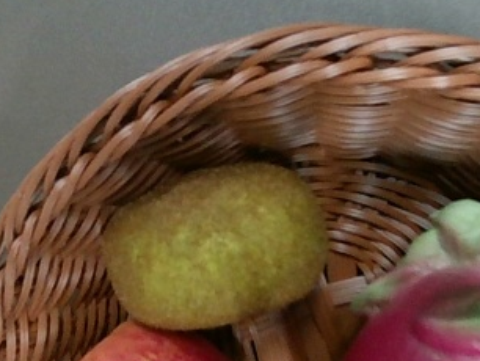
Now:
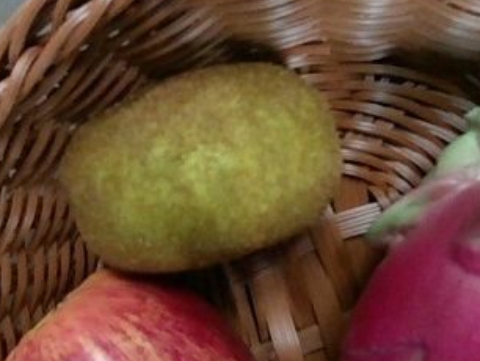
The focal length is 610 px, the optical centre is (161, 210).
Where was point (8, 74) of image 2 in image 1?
[68, 173]
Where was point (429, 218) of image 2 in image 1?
[398, 297]
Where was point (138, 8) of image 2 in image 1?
[170, 126]
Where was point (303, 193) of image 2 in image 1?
[294, 273]
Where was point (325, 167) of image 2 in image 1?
[313, 252]
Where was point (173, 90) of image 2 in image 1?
[194, 187]
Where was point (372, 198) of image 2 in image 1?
[360, 272]
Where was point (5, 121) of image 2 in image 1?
[63, 208]
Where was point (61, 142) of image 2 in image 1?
[105, 218]
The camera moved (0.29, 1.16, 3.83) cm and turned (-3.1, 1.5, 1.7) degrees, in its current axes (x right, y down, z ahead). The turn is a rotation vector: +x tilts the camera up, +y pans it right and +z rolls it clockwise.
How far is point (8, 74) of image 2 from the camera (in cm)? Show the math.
Match in image 1: (68, 173)
Lens distortion: small
With the camera's turn undone = (68, 173) rotated by (3.1, -1.5, -1.7) degrees = (50, 143)
Shift in y = 143 − 74 = 69 px
Pixels from centre = 143 − 210 = -67 px
Depth = (focal length × move down − pixels from centre × move ahead) / shift = (610 × 1.16 − (-67) × 3.83) / 69 = (707.6 − (-256.61)) / 69 = 964.21 / 69 = 14.0 cm
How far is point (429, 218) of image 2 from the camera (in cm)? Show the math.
Match in image 1: (398, 297)
Lens distortion: small
With the camera's turn undone = (398, 297) rotated by (3.1, -1.5, -1.7) degrees = (380, 256)
Shift in x = 380 − 429 = -49 px
Pixels from centre = 380 − 161 = 219 px
Depth = (focal length × move right − pixels from centre × move ahead) / shift = (610 × 0.29 − 219 × 3.83) / (-49) = (176.9 − 838.77) / (-49) = -661.87 / (-49) = 13.5 cm
